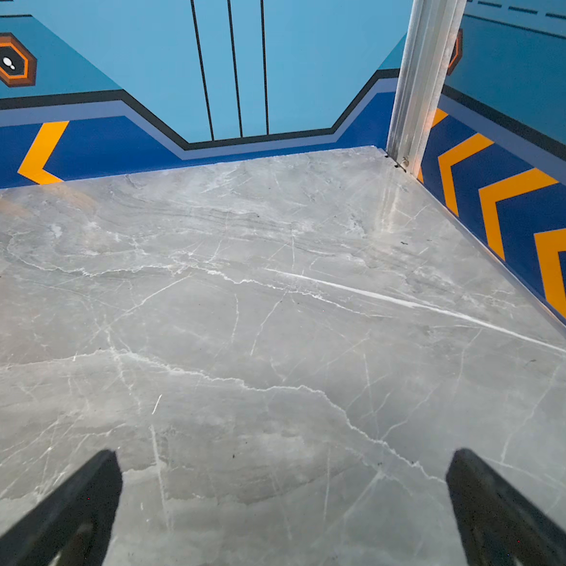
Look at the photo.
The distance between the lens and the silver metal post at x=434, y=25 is 14.7 inches.
